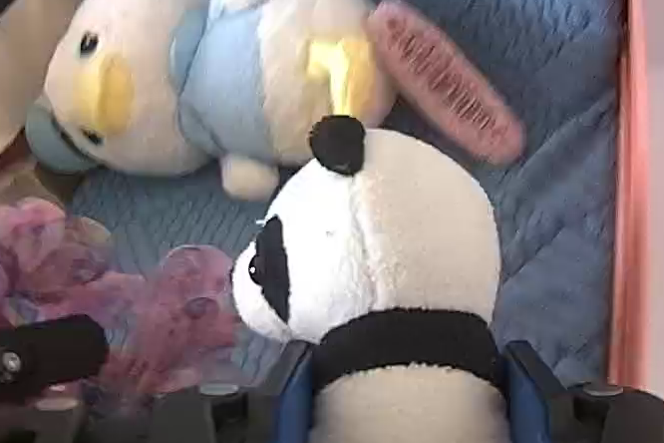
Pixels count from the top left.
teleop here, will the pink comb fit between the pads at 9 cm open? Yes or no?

Yes.

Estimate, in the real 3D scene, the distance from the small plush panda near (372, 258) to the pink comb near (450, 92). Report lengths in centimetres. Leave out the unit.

27.9

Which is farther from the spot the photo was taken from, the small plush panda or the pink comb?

pink comb

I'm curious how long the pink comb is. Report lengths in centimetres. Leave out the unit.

11.6

